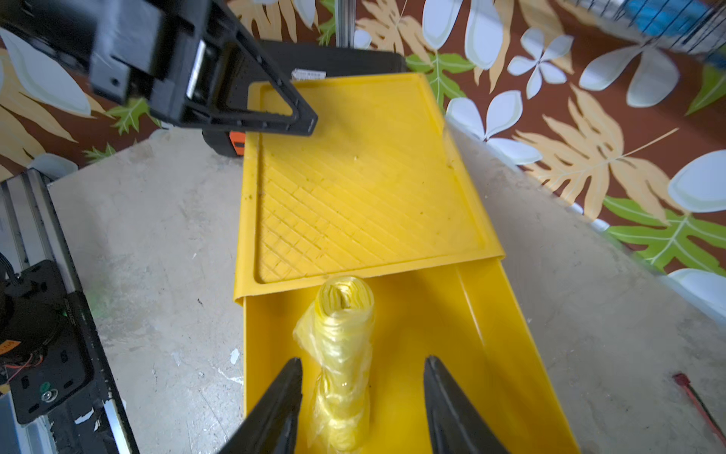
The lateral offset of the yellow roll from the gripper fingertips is fifteen millimetres left.
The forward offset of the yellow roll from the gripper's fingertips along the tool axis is thirty-one millimetres.
